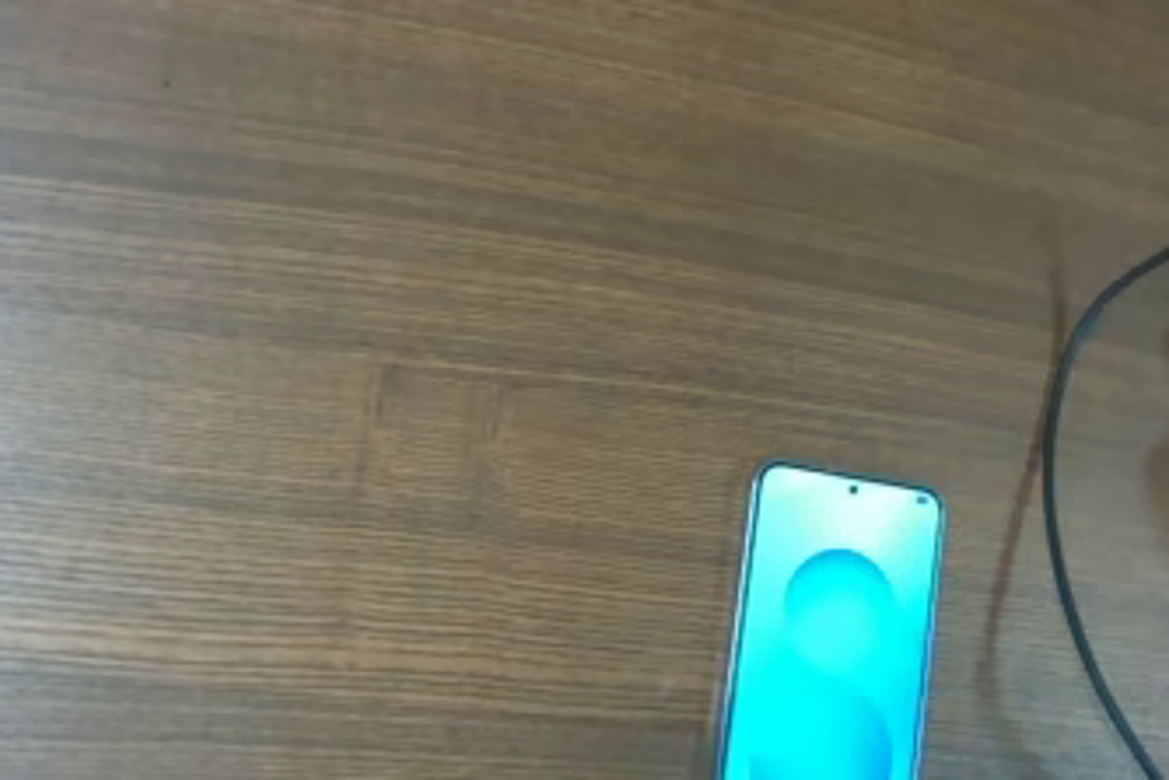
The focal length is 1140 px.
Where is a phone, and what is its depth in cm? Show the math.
Pixel: (817, 760)
Opposite edges: (730, 681), (924, 707)
Size in the image = sqrt((924 - 730)^2 + (707 - 681)^2) = 196 px
Real size ≈ 6.9 cm
Depth = focal length * real size / size in the image = 1140 * 6.9 / 196 = 40.1 cm
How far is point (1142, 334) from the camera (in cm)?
44.3
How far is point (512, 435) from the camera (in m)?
0.365
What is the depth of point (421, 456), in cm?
35.6
